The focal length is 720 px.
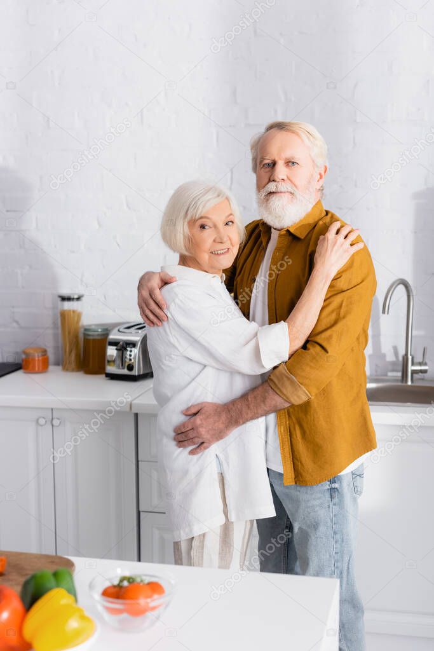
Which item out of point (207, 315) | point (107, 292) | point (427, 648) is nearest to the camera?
point (207, 315)

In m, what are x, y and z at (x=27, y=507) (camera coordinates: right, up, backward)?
(-0.63, -0.60, -2.39)

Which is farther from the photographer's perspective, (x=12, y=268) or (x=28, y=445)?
(x=12, y=268)

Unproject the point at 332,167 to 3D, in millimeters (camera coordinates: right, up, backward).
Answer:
(403, 553, -2535)

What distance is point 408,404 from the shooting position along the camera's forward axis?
2.28 m

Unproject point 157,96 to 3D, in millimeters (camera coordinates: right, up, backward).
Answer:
(-218, 835, -2643)

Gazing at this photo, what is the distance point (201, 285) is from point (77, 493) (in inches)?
39.5

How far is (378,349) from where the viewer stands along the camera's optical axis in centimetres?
260

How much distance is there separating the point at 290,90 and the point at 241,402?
1.32 m

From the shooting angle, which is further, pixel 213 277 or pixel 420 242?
pixel 420 242

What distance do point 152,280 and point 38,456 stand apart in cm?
95

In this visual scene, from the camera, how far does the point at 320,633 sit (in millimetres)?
1018

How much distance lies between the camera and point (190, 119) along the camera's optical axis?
263cm

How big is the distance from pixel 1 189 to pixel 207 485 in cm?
165

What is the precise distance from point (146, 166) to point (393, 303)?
1.03 metres

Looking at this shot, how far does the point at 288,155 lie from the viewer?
1.73 meters

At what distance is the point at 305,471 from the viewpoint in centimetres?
171

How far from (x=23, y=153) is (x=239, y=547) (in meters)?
1.77

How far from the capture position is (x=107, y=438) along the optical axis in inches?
90.4

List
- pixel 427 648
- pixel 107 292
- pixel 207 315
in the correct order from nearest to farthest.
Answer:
1. pixel 207 315
2. pixel 427 648
3. pixel 107 292

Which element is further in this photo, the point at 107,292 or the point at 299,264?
the point at 107,292

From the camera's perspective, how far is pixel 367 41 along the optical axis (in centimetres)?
246

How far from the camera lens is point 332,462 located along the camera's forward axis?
5.60 feet
